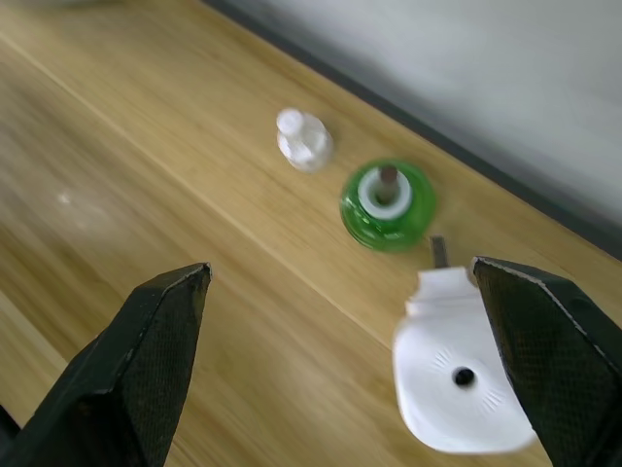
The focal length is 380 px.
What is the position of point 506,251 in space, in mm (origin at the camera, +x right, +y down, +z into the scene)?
(100, 10, 193)

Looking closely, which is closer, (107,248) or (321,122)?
(321,122)

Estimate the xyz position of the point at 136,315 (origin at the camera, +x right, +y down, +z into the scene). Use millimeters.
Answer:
(-32, 15, 69)

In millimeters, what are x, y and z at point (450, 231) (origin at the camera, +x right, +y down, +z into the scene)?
(74, -1, 201)

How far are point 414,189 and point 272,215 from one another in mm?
86

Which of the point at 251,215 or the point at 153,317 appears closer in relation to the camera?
the point at 153,317

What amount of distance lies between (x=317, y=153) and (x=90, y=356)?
0.533 ft

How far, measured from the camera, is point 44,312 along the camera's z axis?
10.06 inches

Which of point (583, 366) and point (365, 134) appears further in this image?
point (365, 134)

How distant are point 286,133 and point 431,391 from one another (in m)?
0.128

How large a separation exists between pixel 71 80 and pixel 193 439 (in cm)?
26.3

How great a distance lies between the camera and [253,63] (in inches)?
9.61

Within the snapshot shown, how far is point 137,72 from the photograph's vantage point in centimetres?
26.3

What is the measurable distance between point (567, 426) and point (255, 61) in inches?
9.55

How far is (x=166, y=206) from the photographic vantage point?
24.6 cm

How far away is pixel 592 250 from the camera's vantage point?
18.5 cm

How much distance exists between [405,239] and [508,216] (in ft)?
0.186

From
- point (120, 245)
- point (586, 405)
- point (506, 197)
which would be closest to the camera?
point (586, 405)

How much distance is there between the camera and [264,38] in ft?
0.926

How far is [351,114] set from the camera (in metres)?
0.225

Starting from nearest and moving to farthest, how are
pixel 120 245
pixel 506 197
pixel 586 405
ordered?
pixel 586 405 → pixel 506 197 → pixel 120 245

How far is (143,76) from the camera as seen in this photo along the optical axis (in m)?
0.262

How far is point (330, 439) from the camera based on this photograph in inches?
8.34
